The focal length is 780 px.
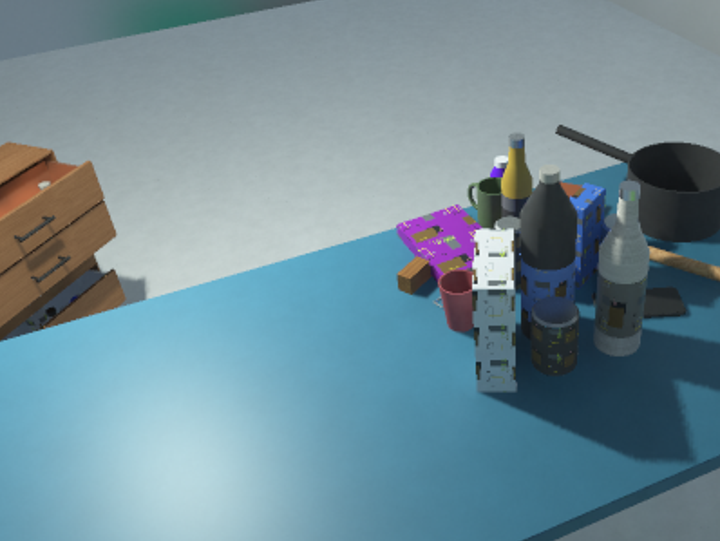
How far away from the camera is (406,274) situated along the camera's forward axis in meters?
1.43

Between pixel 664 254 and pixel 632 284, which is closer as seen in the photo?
pixel 632 284

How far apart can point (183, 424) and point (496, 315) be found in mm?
517

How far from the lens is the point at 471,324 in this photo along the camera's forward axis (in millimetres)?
1331

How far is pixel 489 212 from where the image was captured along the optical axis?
5.022ft

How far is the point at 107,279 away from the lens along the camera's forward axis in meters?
2.61

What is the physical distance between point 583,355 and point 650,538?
34.85 inches

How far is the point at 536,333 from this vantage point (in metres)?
1.19

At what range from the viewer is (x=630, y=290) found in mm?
1154

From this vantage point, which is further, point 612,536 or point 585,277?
point 612,536

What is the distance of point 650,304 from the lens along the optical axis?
1312 mm

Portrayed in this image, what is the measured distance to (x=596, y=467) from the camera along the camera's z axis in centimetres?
107.3

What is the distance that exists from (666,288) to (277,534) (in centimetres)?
77.6

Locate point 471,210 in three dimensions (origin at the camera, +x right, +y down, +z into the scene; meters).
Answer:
(0.236, -0.126, 1.635)

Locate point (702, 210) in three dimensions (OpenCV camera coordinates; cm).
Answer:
(64.6, -11.2, 140.8)

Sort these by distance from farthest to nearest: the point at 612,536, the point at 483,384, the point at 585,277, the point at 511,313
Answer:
the point at 612,536, the point at 585,277, the point at 483,384, the point at 511,313

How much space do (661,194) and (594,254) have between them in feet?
0.60
